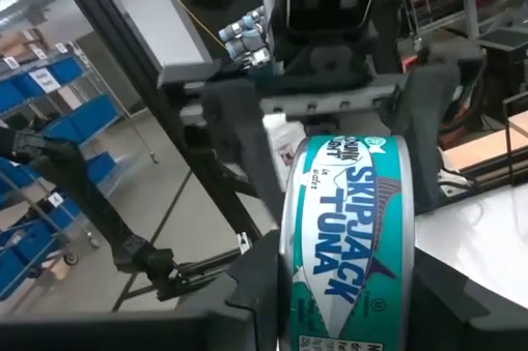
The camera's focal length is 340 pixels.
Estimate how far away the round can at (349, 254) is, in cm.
8.2
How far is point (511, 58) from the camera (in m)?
1.908
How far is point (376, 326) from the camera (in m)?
0.080
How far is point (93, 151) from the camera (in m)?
4.506
